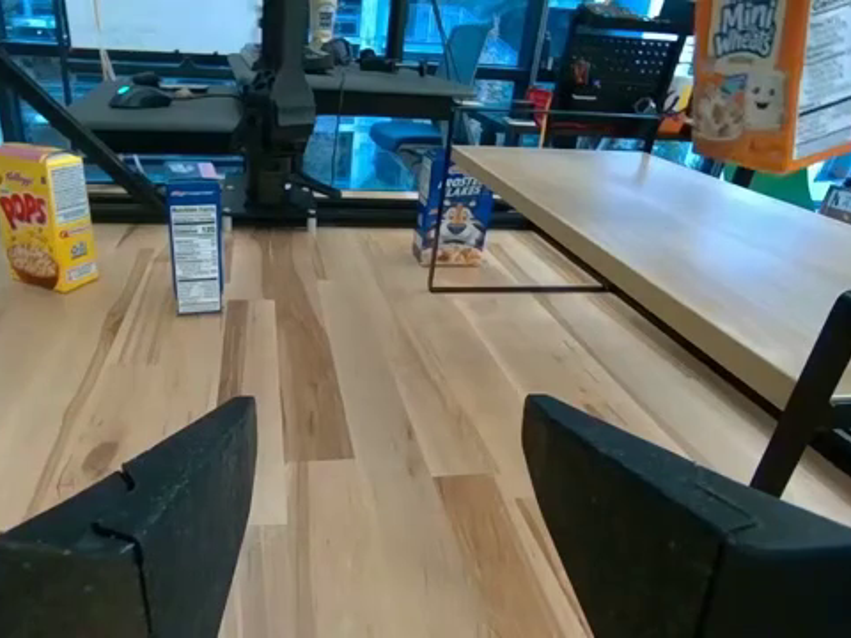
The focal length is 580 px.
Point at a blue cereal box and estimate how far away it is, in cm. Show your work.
Position in the image: (463, 202)
Endpoints: (418, 206), (491, 211)
Size in pixels = √((491 − 418)² + (211 − 206)²) = 73 px
Physical size ≈ 8.0 cm
Distance = focal length × physical size ÷ size in pixels = 580 × 8.0 ÷ 73 = 63.6 cm
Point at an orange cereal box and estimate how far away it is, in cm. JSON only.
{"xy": [782, 52], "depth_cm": 29.3}
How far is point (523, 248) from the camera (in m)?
0.731
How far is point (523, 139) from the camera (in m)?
2.364
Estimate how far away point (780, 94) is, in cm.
30.0
